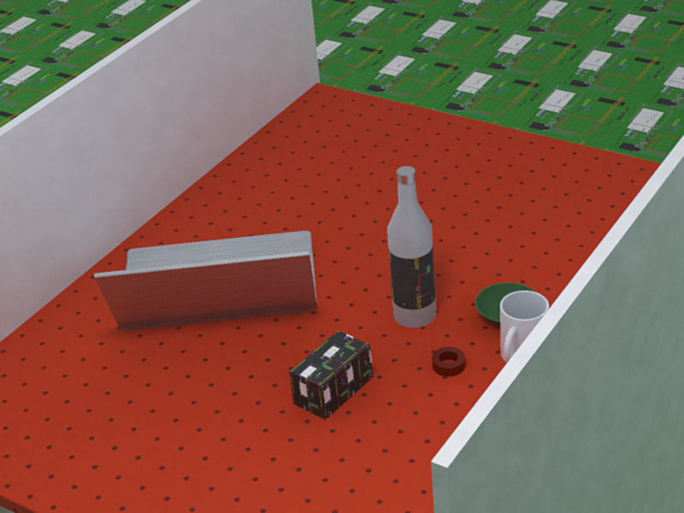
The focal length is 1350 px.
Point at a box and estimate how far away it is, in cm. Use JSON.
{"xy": [331, 374], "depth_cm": 217.2}
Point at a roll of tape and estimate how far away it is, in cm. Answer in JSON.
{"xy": [448, 368], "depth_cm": 224.4}
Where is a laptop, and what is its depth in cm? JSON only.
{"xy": [212, 281], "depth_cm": 228.3}
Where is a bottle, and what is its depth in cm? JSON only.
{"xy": [411, 256], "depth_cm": 227.9}
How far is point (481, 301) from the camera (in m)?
2.381
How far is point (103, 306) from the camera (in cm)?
249.2
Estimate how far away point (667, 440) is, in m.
2.283
